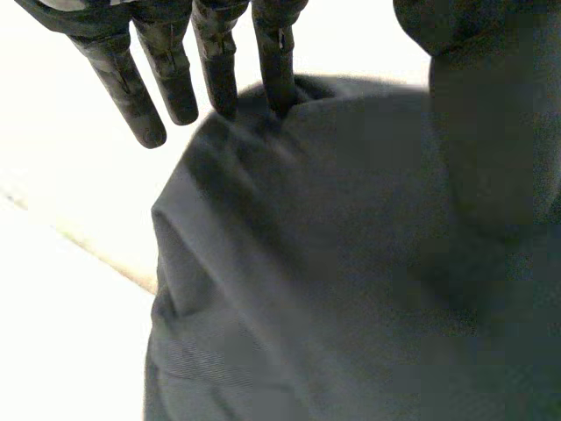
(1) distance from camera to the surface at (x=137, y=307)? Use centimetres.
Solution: 52.4
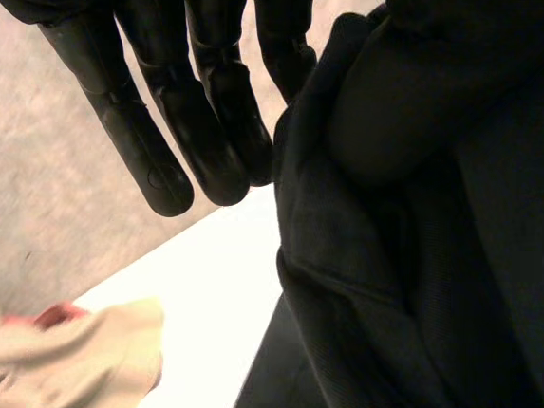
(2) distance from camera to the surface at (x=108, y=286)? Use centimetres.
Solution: 59.6
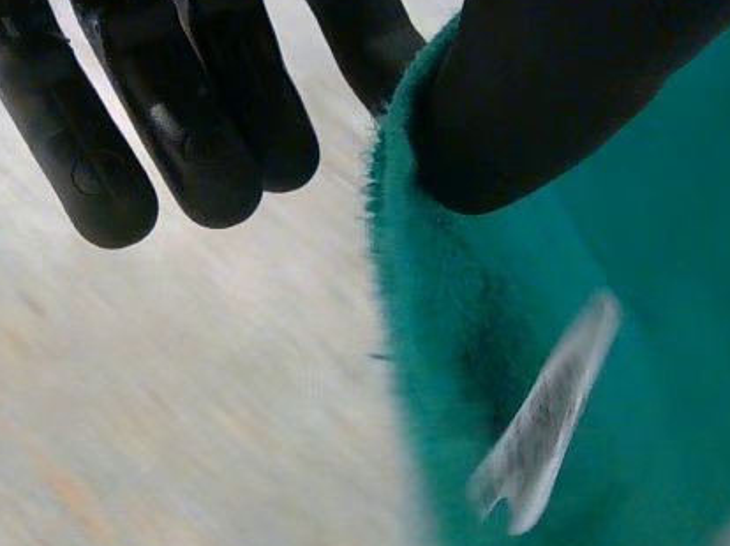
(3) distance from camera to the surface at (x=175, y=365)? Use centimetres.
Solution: 55.3
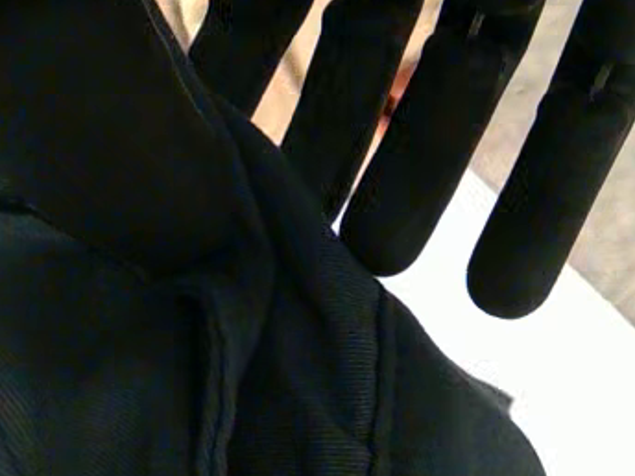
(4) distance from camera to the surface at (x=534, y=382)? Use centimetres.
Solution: 46.3
